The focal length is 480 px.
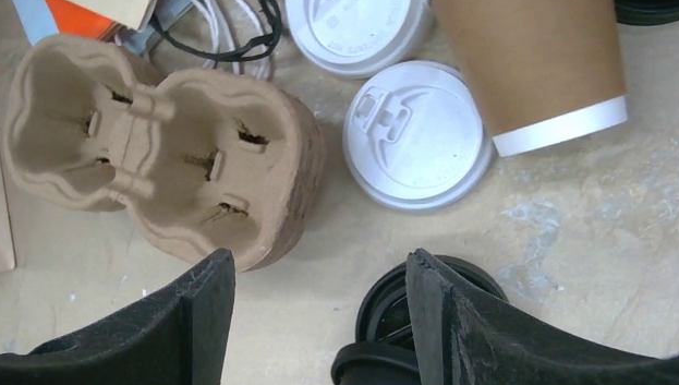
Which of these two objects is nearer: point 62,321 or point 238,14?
point 238,14

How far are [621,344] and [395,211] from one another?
147mm

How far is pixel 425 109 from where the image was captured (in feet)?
0.91

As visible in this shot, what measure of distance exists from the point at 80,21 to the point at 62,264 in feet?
0.63

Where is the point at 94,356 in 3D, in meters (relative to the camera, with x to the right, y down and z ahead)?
(-0.035, 0.023, 0.065)

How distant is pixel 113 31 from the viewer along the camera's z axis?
342mm

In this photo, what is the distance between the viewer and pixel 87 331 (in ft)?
0.27

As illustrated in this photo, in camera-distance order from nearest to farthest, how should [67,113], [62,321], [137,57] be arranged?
[137,57]
[67,113]
[62,321]

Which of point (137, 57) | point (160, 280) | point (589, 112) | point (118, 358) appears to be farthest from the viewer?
point (160, 280)

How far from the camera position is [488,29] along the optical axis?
0.22 meters

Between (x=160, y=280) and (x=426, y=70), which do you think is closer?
(x=426, y=70)

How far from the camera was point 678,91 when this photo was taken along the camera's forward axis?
259 millimetres

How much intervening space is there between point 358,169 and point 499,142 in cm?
8.1

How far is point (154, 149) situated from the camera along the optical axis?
0.27 meters

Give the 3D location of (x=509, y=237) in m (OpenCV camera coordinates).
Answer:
(0.100, 0.026, 0.281)

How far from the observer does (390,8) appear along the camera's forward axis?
0.907ft

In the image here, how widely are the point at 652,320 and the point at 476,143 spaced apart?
13.5 centimetres

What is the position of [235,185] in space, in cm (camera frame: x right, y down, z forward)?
(-6.5, -0.4, 29.8)

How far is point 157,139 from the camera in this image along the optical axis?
27.0cm

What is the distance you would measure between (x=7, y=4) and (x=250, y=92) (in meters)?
0.30

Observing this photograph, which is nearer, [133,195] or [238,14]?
[133,195]

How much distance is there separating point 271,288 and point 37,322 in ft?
0.72

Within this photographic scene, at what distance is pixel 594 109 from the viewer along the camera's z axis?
21.5 centimetres
